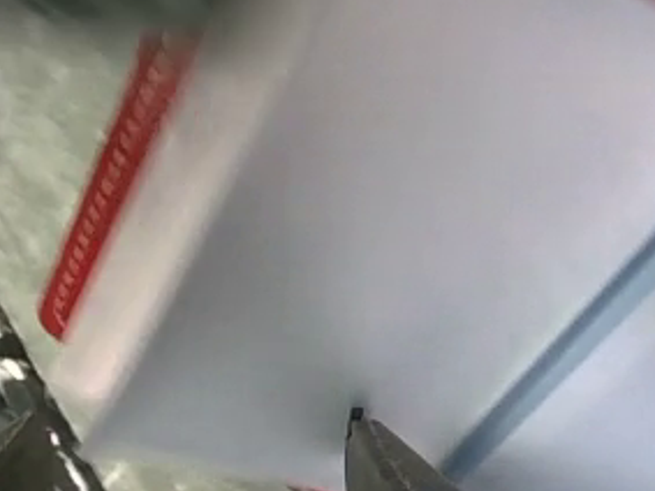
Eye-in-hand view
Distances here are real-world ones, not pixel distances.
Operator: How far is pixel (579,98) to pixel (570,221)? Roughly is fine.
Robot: Approximately 18 mm.
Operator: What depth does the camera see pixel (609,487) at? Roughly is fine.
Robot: Roughly 138 mm from the viewpoint.
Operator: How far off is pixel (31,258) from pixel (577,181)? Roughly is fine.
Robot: It comes to 126 mm.
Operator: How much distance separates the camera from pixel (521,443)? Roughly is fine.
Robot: 145 mm, roughly.
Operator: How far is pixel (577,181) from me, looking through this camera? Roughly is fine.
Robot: I'd estimate 132 mm.
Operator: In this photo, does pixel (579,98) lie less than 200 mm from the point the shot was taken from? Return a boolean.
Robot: true
